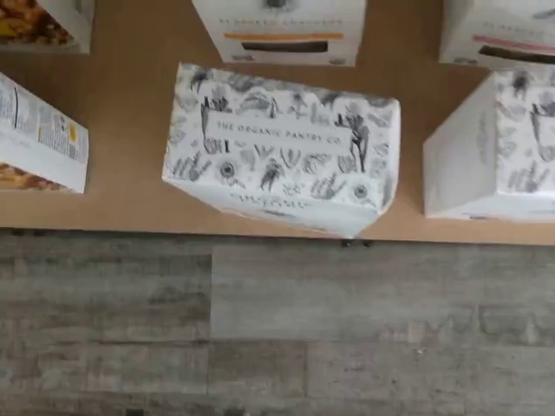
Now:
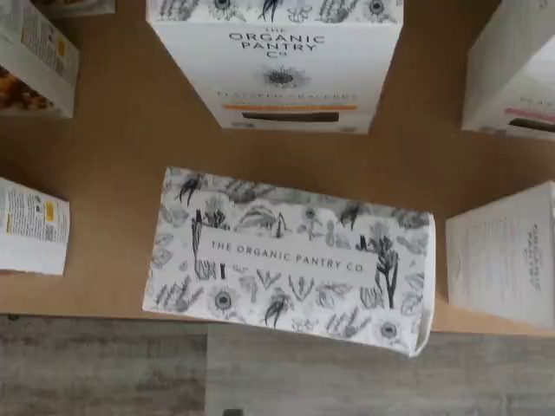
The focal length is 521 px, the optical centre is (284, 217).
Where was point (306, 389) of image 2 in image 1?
[300, 301]
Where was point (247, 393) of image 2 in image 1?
[248, 305]
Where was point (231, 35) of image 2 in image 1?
out of view
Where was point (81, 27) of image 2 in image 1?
out of view
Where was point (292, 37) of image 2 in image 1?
out of view
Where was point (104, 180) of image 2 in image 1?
[119, 110]
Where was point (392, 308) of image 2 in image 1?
[363, 172]
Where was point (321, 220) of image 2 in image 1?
[306, 103]
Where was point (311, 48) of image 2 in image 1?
out of view
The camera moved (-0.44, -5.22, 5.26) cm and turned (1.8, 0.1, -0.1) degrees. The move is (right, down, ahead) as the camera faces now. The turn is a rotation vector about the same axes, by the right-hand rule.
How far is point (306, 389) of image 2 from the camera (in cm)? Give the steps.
Match in image 1: (300, 301)
Lens distortion: small
Corrected for the turn = (300, 301) rotated by (-1.8, -0.1, 0.1) degrees = (299, 318)
Disparity in y = 318 - 389 = -71 px
Pixels from centre = 318 - 217 = 101 px
Depth = (focal length * move down - pixels from centre * move ahead) / disparity = (521 * (-5.22) - 101 * 5.26) / (-71) = (-2719.62 - 531.26) / (-71) = -3250.88 / (-71) = 45.8 cm
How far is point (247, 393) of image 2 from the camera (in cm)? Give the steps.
Match in image 1: (248, 305)
Lens distortion: small
Corrected for the turn = (248, 305) rotated by (-1.8, -0.1, 0.1) degrees = (247, 322)
Disparity in y = 322 - 393 = -71 px
Pixels from centre = 322 - 217 = 105 px
Depth = (focal length * move down - pixels from centre * move ahead) / disparity = (521 * (-5.22) - 105 * 5.26) / (-71) = (-2719.62 - 552.3) / (-71) = -3271.92 / (-71) = 46.1 cm
